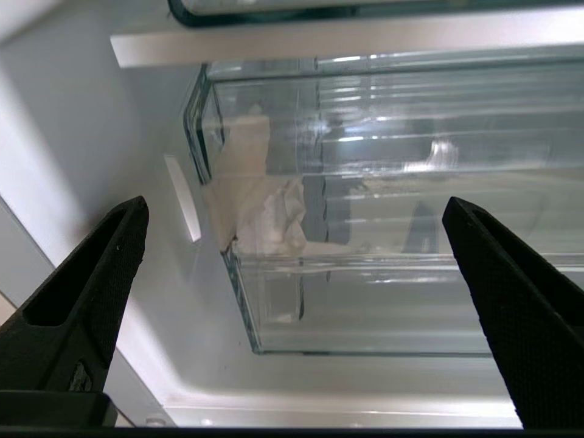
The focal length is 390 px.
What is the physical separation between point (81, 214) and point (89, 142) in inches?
0.83

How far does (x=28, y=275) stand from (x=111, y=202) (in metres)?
0.04

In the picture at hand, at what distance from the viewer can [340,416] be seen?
20.3 centimetres

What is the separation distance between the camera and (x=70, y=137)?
105mm

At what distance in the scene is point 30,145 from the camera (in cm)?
9.6

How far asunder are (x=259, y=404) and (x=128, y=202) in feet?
0.45

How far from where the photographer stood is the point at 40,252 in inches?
4.57

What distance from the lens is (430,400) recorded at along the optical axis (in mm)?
209

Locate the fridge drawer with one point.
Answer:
(361, 304)

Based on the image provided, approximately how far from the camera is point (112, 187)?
0.399 feet

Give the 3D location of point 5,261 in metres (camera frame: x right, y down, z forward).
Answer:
(-0.088, 0.013, 0.114)

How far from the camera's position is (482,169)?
0.645 feet

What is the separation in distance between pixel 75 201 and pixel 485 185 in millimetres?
182

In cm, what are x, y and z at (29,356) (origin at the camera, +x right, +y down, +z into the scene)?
(-4.7, 2.4, 6.7)

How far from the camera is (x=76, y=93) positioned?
0.342 feet
